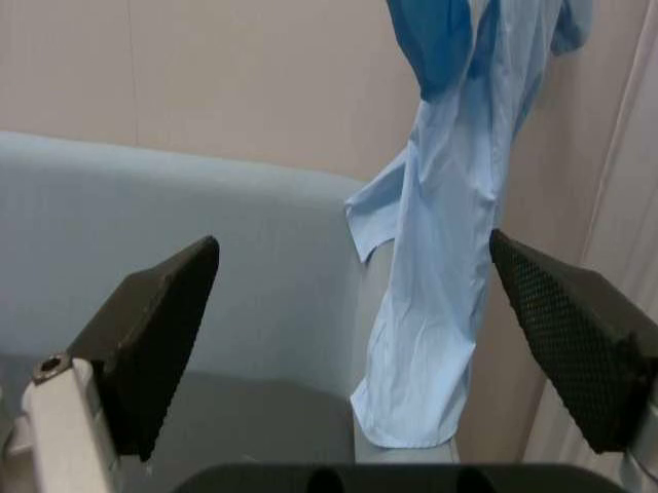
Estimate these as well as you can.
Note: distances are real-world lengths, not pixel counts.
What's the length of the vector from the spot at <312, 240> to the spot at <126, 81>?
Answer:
about 20.3 inches
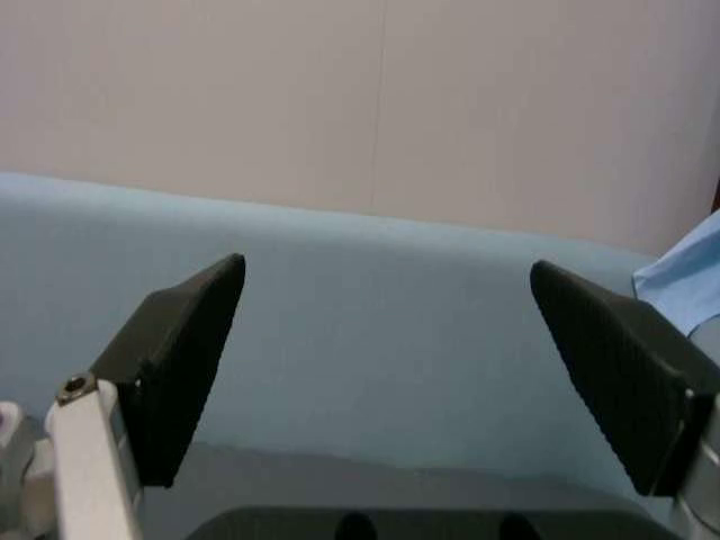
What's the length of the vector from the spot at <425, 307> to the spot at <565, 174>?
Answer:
about 14.8 inches
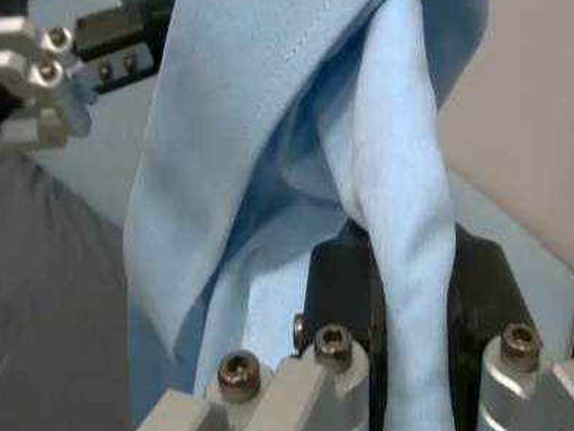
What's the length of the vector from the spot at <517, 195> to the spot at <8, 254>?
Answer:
about 32.4 inches
